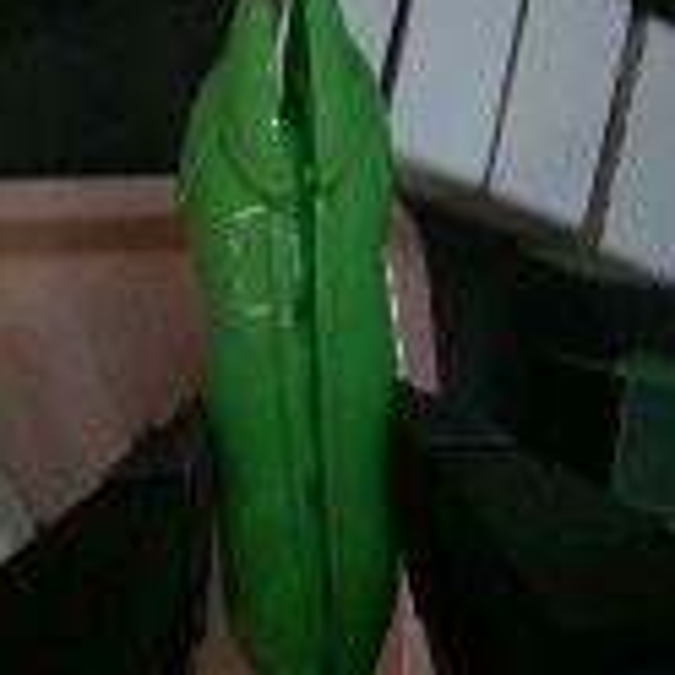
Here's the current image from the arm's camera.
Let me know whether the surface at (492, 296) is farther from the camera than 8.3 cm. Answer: Yep
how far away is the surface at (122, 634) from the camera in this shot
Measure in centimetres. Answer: 7.9 cm
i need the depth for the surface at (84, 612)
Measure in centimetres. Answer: 8.2 cm
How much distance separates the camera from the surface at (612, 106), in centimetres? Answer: 17.1 cm
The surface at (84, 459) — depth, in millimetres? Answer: 181 mm
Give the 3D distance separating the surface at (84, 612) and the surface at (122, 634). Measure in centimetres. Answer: 0.5 cm
